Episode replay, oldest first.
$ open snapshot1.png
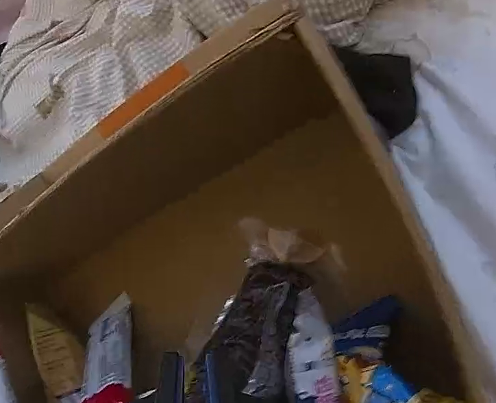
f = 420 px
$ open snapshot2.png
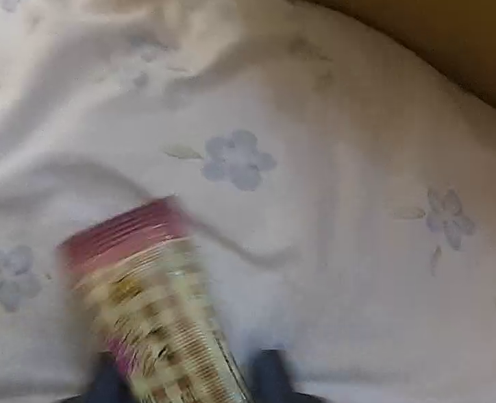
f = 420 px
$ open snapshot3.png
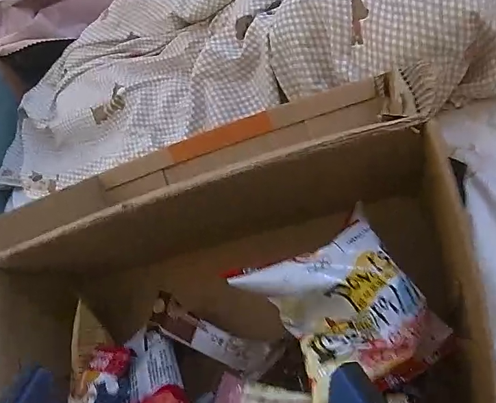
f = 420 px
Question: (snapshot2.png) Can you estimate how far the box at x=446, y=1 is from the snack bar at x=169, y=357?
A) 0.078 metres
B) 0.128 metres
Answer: B) 0.128 metres

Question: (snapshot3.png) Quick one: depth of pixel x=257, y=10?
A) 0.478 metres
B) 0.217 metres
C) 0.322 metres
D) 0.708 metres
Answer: A) 0.478 metres

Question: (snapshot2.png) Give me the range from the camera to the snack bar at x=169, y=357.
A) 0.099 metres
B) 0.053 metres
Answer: A) 0.099 metres

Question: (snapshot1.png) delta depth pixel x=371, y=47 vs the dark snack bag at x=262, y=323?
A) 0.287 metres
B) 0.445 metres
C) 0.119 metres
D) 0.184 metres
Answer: C) 0.119 metres

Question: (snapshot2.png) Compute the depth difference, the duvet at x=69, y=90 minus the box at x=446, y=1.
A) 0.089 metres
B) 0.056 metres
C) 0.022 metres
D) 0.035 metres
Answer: D) 0.035 metres

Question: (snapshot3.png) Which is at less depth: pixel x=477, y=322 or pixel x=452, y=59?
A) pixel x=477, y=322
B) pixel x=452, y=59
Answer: A) pixel x=477, y=322

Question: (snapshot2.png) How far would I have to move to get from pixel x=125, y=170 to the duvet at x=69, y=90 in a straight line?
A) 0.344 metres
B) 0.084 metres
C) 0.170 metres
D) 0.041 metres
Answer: D) 0.041 metres

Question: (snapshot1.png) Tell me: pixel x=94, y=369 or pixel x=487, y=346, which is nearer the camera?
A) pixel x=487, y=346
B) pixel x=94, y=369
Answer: A) pixel x=487, y=346

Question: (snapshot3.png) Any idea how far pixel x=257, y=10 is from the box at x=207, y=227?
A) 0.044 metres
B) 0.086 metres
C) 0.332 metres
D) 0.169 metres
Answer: C) 0.332 metres

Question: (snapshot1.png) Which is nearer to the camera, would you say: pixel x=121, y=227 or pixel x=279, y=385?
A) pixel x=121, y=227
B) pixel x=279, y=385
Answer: B) pixel x=279, y=385

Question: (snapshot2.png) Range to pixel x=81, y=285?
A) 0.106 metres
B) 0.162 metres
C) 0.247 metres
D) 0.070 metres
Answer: A) 0.106 metres

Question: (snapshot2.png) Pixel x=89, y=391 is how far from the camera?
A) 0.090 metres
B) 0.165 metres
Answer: A) 0.090 metres

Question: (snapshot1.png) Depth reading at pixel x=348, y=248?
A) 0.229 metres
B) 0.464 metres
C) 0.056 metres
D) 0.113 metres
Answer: A) 0.229 metres

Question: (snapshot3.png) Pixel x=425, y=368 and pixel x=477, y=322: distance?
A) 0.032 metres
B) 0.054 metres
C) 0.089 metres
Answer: B) 0.054 metres

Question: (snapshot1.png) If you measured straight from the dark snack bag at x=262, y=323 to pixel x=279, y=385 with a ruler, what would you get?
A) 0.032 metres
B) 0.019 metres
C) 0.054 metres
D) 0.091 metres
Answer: A) 0.032 metres

